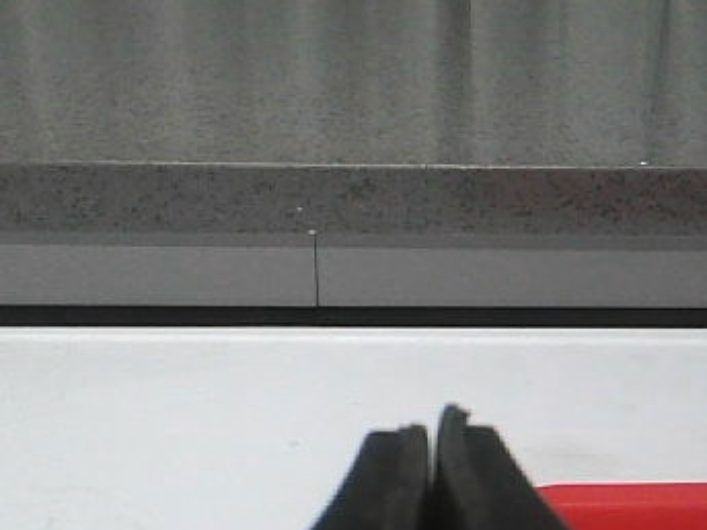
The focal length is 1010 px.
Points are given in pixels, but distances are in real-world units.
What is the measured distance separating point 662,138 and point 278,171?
22.1 centimetres

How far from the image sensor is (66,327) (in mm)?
583

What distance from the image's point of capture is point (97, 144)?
57.0 centimetres

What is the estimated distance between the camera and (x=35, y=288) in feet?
1.906

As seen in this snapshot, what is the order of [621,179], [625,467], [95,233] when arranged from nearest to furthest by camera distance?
[625,467] < [621,179] < [95,233]

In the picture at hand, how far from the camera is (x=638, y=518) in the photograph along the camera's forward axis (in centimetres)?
37.0

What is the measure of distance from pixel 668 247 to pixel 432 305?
0.448ft

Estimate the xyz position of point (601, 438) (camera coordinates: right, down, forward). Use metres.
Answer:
(0.116, 0.081, 0.466)

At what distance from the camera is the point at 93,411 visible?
49.9 centimetres

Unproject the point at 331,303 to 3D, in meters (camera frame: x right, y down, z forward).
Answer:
(-0.012, 0.022, 0.579)

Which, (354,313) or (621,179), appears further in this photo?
(354,313)

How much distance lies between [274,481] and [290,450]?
24 millimetres

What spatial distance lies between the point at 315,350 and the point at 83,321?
0.139 m

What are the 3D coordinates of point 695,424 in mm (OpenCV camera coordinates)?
(164, 76, 474)

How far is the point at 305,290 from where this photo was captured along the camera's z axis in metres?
0.574

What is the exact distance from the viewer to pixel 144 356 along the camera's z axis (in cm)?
54.7

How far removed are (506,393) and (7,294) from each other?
0.938 ft

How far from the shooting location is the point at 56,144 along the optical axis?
570 millimetres

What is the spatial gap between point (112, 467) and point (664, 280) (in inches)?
12.24

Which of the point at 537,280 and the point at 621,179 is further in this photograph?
the point at 537,280

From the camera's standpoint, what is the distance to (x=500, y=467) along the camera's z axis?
0.104 metres

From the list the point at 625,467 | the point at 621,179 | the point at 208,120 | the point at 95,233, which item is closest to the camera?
the point at 625,467

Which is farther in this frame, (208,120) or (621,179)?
(208,120)
